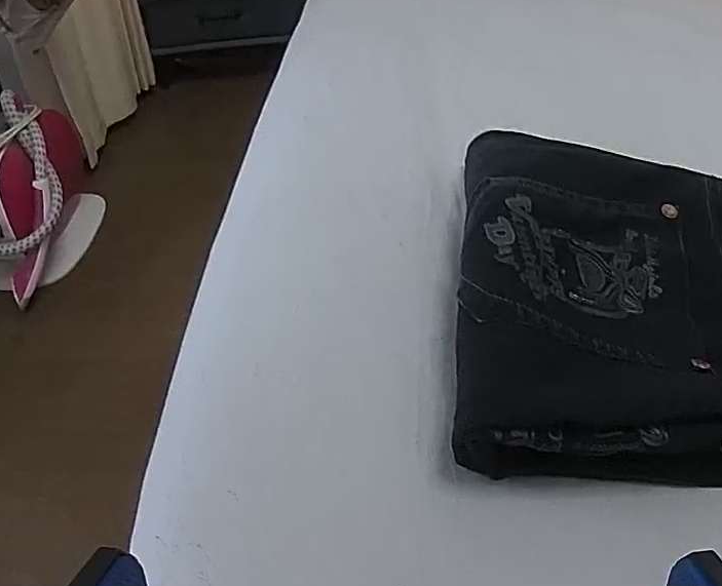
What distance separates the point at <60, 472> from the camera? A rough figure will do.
868 millimeters.
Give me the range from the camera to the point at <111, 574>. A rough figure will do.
I'd estimate 95 millimeters.
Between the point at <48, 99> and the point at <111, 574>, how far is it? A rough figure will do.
About 1395 millimeters, straight-line.
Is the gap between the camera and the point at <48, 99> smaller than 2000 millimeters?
yes
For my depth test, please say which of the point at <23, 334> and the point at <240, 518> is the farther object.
The point at <23, 334>.
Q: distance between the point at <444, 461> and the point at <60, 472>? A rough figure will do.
~809 millimeters
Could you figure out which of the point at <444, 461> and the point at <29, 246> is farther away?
It's the point at <29, 246>.
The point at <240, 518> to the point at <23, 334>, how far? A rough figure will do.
About 1023 millimeters, straight-line.
